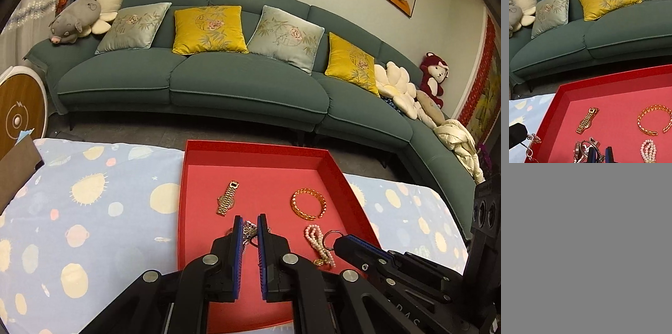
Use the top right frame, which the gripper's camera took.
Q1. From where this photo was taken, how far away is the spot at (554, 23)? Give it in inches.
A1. 47.9 inches

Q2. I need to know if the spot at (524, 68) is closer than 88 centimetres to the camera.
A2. no

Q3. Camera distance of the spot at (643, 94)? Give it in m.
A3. 0.288 metres

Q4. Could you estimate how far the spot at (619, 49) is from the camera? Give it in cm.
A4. 79.7 centimetres

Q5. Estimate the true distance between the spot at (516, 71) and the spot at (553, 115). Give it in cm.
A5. 102.4 centimetres

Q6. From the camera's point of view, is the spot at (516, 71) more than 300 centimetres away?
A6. no

